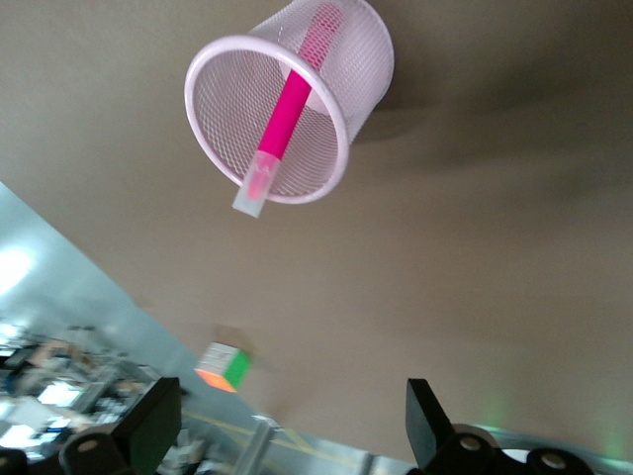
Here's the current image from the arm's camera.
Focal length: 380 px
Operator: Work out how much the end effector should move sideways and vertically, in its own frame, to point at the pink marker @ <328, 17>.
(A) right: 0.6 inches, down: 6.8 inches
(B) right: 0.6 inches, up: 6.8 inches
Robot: B
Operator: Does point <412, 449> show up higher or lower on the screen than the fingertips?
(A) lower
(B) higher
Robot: A
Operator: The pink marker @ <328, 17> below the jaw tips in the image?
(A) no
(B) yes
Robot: A
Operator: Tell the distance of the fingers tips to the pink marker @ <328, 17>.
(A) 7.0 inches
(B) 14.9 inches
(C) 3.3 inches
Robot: A
